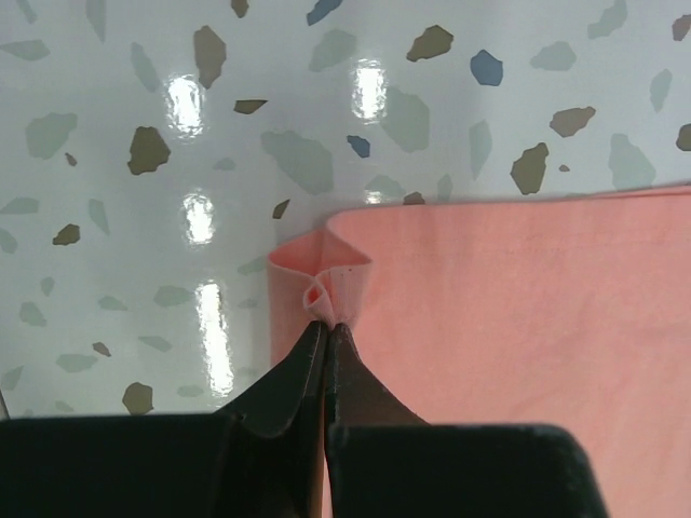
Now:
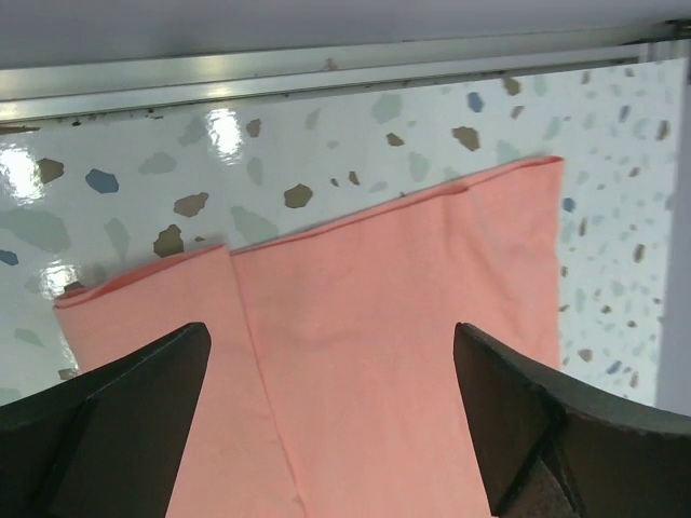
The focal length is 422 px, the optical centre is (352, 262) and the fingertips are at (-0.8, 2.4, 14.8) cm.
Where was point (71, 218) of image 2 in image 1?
[439, 111]
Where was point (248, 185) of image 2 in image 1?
[645, 107]
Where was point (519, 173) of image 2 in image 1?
out of view
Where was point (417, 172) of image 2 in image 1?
out of view
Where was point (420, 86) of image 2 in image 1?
out of view
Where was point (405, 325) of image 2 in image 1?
out of view
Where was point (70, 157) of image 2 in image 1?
[463, 27]
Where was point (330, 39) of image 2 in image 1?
out of view
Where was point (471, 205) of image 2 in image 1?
out of view
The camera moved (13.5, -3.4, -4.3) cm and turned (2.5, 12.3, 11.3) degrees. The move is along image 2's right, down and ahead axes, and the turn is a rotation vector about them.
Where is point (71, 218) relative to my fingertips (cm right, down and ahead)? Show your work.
Match in image 1: (439, 111)
Lens distortion: small
With the camera's turn undone = (439, 111) rotated by (-2.5, -12.3, -11.3) degrees = (319, 128)
Disparity in x = 319 − 71 = 248 px
Pixels from centre = 319 − 352 = -33 px
Depth = (focal length × move right − pixels from centre × move ahead) / disparity = (422 × 13.5 − (-33) × (-4.3)) / 248 = (5697 − 141.9) / 248 = 5555.1 / 248 = 22.4 cm
Right of the camera ≈ -15.1 cm
Down from the camera ≈ -2.4 cm
From the fingertips = (right, down, depth) − fingertips = (-15.1, -2.4, 22.4) − (-0.8, 2.4, 14.8) = (-14.3, -4.8, 7.6) cm
If I closed now, would that point be between the fingertips? no
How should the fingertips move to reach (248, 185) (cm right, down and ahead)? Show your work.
Match in image 1: (645, 107)
Lens distortion: small
With the camera's turn undone = (645, 107) rotated by (-2.5, -12.3, -11.3) degrees = (495, 103)
Disparity in x = 495 − 248 = 247 px
Pixels from centre = 495 − 352 = 143 px
Depth = (focal length × move right − pixels from centre × move ahead) / disparity = (422 × 13.5 − 143 × (-4.3)) / 247 = (5697 − (-614.9)) / 247 = 6311.9 / 247 = 25.6 cm
Right of the camera = (x − centre x) × depth / focal length = (248 − 352) × 25.6 / 422 = -6.3 cm
Down from the camera = (y − centre y) × depth / focal length = (185 − 262) × 25.6 / 422 = -4.7 cm
From the fingertips = (right, down, depth) − fingertips = (-6.3, -4.7, 25.6) − (-0.8, 2.4, 14.8) = (-5.5, -7.1, 10.8) cm
If I closed now, would that point be between the fingertips? no
